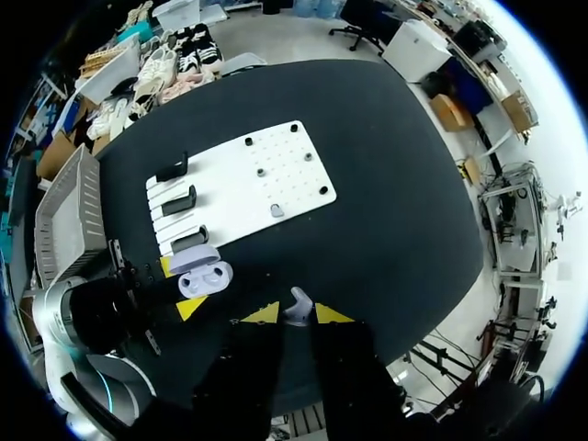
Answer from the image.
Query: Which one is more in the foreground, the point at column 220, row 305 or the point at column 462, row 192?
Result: the point at column 220, row 305
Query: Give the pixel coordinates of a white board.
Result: column 275, row 155
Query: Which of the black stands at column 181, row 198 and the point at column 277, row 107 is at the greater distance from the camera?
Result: the point at column 277, row 107
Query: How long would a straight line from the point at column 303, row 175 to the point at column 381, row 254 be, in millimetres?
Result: 188mm
